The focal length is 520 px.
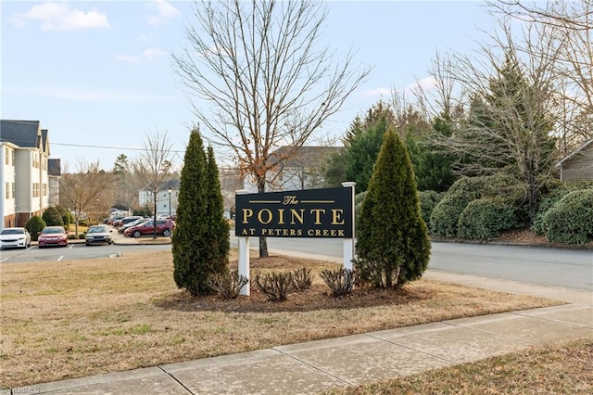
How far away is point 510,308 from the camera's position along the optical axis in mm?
7602

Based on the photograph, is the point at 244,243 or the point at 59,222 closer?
the point at 244,243

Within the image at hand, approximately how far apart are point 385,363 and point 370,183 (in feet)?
14.6

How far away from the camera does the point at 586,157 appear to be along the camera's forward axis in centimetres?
2447

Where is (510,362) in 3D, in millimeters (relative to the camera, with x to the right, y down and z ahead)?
(2020, 1549, 4930)

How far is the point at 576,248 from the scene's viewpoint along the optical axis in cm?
1922

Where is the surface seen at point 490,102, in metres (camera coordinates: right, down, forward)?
(8.76, -4.28, 23.61)

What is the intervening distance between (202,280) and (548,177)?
19466 mm

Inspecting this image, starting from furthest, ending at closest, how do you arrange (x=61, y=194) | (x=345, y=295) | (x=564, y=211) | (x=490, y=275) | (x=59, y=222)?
(x=61, y=194)
(x=59, y=222)
(x=564, y=211)
(x=490, y=275)
(x=345, y=295)

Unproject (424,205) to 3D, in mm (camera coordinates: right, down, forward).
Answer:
(6945, 426, 28328)

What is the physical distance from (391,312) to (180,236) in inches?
142

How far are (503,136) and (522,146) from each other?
8.04ft

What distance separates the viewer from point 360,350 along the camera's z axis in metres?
5.34

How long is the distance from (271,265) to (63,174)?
43.8 m

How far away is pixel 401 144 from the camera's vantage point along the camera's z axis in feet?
29.0

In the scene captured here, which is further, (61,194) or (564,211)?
(61,194)

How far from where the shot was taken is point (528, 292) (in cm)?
956

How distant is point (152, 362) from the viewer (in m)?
4.93

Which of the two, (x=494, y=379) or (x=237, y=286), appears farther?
(x=237, y=286)

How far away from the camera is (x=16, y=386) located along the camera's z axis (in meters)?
4.34

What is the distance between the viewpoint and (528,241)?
72.3 feet

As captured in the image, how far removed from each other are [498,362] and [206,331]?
3198mm

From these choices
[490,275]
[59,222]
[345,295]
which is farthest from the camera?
[59,222]
